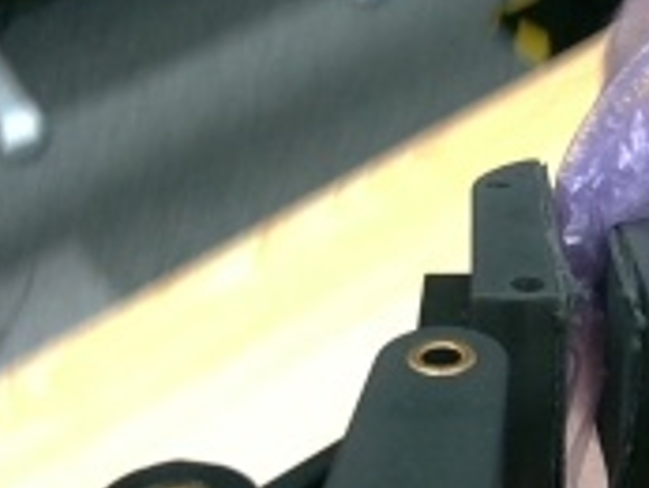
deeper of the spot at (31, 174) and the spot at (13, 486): the spot at (31, 174)
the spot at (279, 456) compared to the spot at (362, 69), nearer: the spot at (279, 456)
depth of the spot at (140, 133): 1.56 m
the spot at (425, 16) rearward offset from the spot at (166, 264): 0.37 m
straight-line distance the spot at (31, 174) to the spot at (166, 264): 0.35 m
